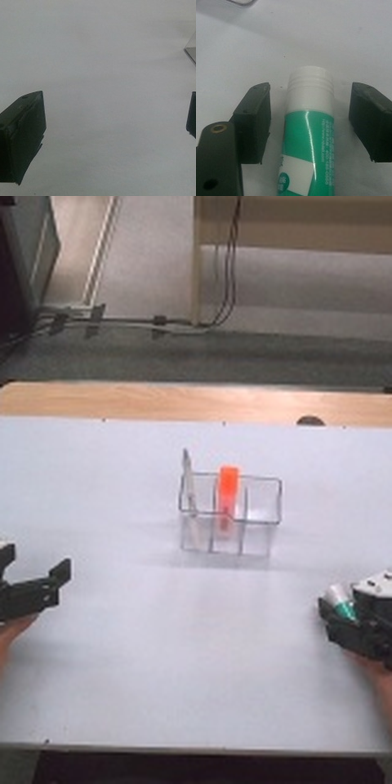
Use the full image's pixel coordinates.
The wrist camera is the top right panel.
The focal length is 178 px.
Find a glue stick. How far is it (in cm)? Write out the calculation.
Location: (309, 135)
Opposite edges: (284, 131), (333, 131)
Size in pixels = 333 - 284 = 49 px
Physical size ≈ 2.3 cm
Depth = focal length × physical size / size in pixels = 178 × 2.3 / 49 = 8.4 cm
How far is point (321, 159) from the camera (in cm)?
7.3
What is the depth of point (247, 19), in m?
0.144
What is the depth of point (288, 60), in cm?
12.6
